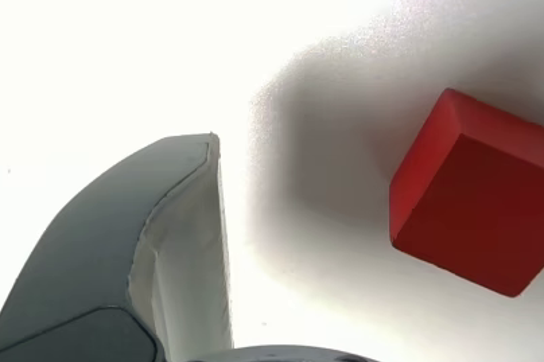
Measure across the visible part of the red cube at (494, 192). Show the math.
Real span ≈ 5.1 cm
Opposite edges: (459, 274), (526, 121)
Span in pixels = √((526 − 459)² + (274 − 121)²) = 167 px
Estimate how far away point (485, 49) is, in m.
0.160
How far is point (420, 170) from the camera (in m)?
0.157
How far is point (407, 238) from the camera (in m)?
0.153
